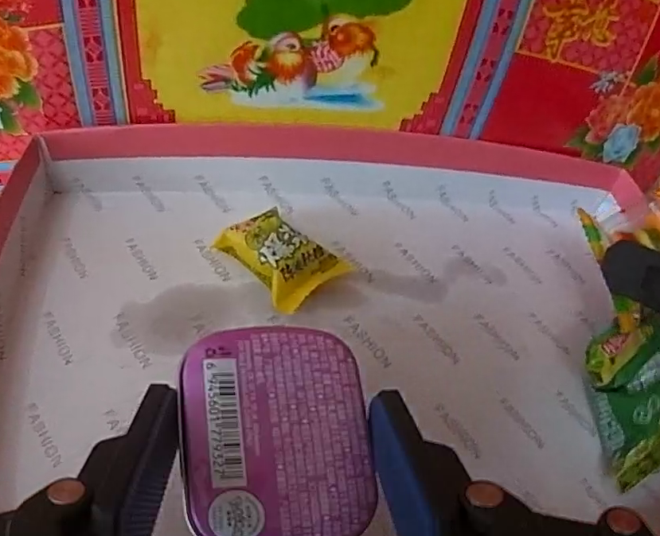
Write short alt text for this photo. Robot gripper holding a purple container over a box with a yellow wrapped snack
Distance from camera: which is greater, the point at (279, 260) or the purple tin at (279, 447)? The point at (279, 260)
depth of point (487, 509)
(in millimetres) ~74 mm
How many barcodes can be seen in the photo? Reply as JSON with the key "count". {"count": 1}
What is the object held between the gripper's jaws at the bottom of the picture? A purple tin with rounded corners
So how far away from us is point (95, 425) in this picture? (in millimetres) ~137 mm
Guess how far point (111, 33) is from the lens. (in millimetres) ~143 mm
